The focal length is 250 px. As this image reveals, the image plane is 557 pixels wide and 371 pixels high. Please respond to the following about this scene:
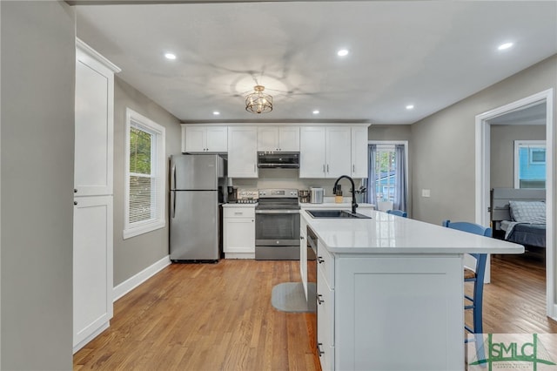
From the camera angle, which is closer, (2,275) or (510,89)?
(2,275)

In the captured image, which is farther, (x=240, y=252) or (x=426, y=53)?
(x=240, y=252)

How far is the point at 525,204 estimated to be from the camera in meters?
4.23

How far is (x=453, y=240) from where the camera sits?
127 cm

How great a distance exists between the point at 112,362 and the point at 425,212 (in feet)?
15.4

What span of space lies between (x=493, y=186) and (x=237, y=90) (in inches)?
192

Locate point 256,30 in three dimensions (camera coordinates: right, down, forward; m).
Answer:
(-0.17, -1.17, 1.87)

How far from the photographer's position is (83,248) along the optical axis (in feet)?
6.05

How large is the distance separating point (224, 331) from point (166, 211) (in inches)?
93.5

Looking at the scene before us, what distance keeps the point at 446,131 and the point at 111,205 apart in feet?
14.6

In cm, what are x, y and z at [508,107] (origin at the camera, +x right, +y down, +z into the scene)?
(251, -85, 271)

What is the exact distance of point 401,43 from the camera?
2.06 meters

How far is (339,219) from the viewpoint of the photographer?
6.95 feet

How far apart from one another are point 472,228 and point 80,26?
3311mm

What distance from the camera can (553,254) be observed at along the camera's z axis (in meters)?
2.23

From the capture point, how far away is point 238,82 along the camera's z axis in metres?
2.80

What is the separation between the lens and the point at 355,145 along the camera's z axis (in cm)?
445

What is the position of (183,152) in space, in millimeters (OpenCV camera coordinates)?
(-1723, -590, 4492)

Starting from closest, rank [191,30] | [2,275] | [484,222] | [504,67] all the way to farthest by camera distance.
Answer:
[2,275], [191,30], [504,67], [484,222]

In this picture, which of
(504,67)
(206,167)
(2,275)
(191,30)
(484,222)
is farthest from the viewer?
(206,167)

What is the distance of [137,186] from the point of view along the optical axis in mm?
3248

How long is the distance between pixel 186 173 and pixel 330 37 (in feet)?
9.38

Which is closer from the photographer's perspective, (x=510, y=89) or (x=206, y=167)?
(x=510, y=89)
